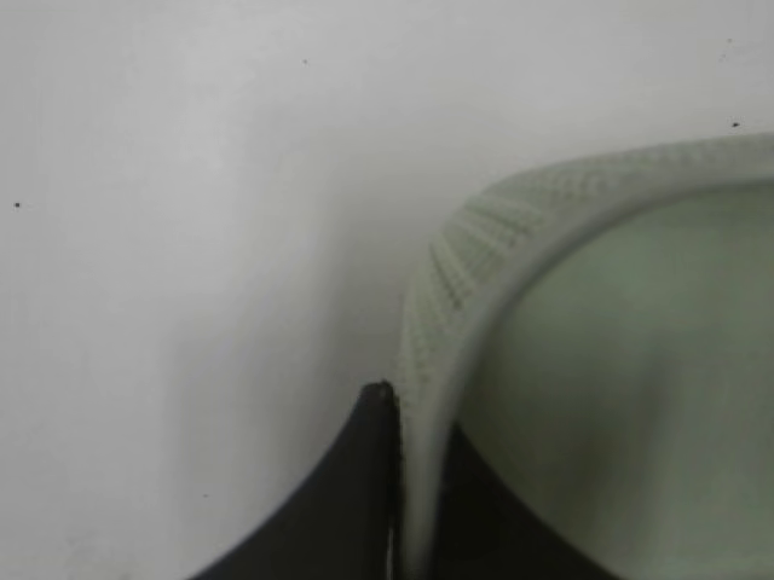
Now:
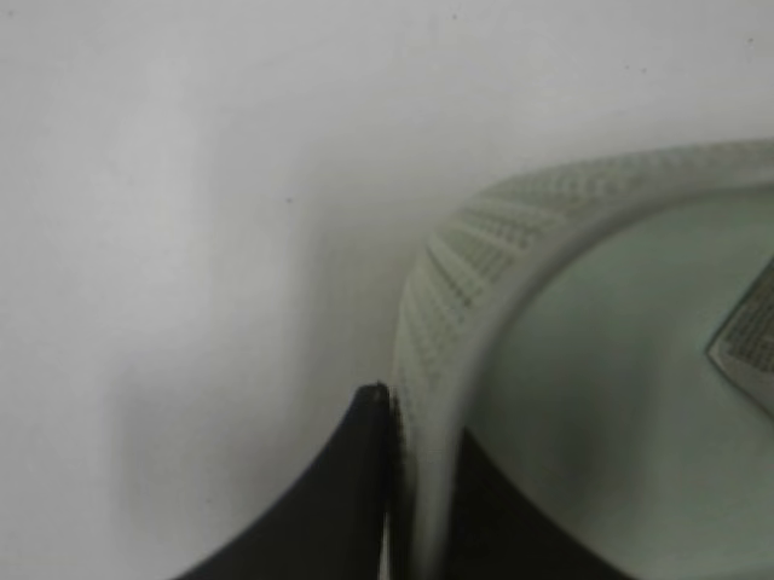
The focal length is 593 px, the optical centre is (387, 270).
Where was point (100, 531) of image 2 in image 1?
out of view
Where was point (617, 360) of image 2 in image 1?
out of view
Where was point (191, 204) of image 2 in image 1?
out of view
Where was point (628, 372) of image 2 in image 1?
out of view
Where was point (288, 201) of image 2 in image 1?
out of view
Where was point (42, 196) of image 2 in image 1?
out of view
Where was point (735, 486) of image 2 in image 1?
out of view
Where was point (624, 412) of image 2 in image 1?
out of view
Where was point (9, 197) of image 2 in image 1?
out of view
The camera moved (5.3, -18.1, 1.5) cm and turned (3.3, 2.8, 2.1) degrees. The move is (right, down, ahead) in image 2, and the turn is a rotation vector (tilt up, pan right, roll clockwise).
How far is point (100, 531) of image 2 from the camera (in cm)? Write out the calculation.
Same point in image 1: out of view, so can't triangulate
Estimated depth ~ 17.0 cm
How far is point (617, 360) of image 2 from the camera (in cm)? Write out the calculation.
Same point in image 1: out of view, so can't triangulate
Estimated depth ~ 17.6 cm
